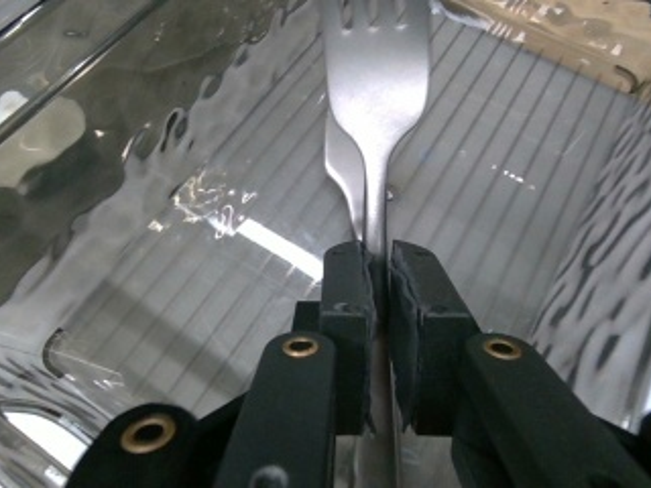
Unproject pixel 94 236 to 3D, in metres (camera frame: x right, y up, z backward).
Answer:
(-0.080, 0.002, -0.154)

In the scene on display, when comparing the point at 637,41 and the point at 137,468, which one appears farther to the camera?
the point at 637,41

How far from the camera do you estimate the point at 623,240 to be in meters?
0.130

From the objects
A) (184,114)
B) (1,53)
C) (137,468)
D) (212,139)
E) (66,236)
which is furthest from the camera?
(212,139)

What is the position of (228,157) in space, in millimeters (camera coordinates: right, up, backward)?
(-42, 37, -192)

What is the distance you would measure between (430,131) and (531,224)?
0.060 m

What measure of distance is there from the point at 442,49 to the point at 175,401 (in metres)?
0.199

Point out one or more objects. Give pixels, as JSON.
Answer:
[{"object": "fork", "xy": [377, 92]}]

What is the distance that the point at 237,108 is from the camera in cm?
19.2

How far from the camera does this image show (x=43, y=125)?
11.5cm

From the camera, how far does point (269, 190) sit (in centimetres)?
18.6

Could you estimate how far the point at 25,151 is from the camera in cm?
11.4

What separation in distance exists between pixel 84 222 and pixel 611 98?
0.768ft

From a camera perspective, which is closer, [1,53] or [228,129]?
[1,53]

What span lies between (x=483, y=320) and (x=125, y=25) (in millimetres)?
153

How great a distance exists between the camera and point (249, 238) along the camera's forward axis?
178 mm

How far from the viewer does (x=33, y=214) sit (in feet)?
0.413

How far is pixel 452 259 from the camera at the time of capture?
0.177 meters
